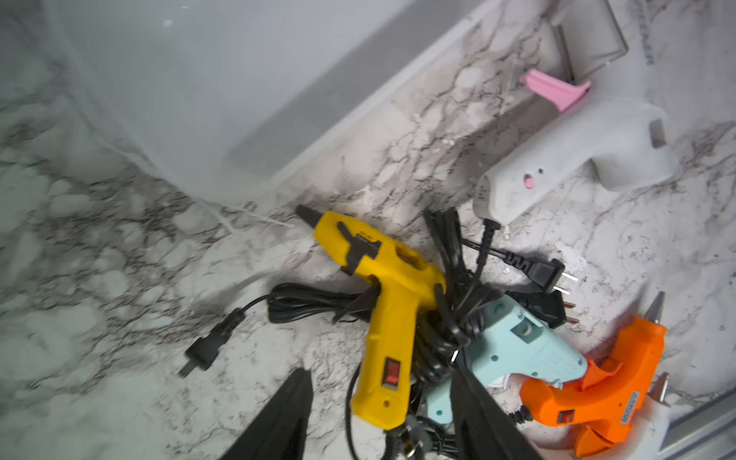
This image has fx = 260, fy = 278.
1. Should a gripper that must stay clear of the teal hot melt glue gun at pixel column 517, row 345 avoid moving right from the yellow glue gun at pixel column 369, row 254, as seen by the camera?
yes
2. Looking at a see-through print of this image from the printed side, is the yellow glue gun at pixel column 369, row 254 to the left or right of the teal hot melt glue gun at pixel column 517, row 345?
left
